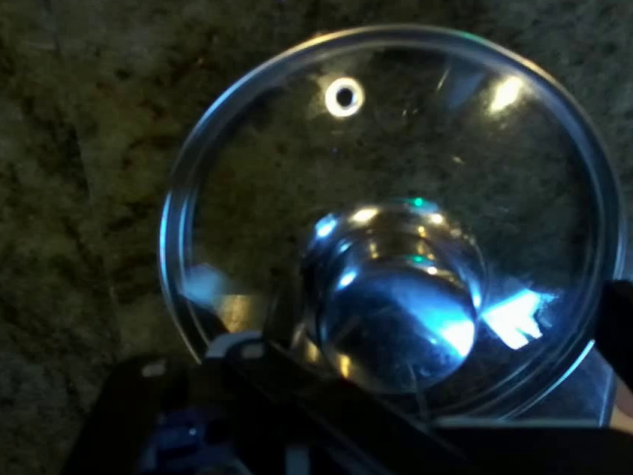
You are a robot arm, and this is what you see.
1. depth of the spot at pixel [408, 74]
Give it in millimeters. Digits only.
167
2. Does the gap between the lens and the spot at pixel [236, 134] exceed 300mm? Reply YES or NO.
NO
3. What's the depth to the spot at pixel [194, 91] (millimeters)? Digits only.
174
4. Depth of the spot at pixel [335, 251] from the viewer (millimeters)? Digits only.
154
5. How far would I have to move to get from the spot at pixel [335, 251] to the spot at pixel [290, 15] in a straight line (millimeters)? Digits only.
71
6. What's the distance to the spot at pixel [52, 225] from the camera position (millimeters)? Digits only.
194
